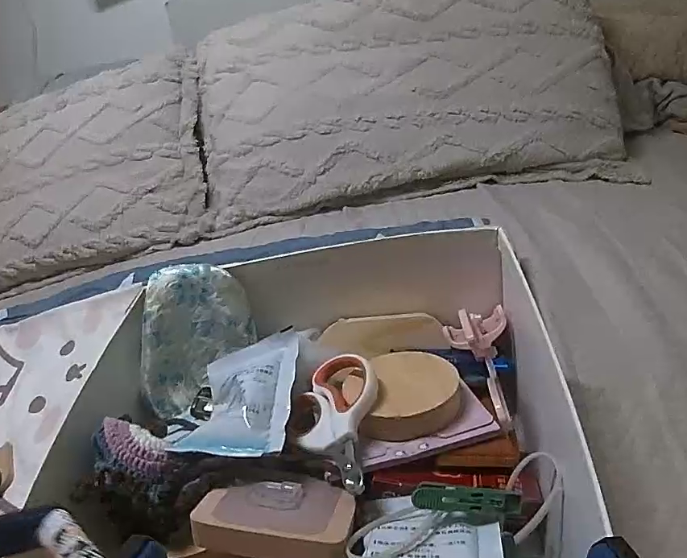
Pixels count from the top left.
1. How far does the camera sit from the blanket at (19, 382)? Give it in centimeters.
48.8 cm
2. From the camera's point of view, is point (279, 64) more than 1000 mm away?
no
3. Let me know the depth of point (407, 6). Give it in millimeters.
718 mm
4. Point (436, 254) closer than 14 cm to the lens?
no
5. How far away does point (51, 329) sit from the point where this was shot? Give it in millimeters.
543 mm
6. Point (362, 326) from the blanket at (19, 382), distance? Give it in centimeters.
42.9 cm
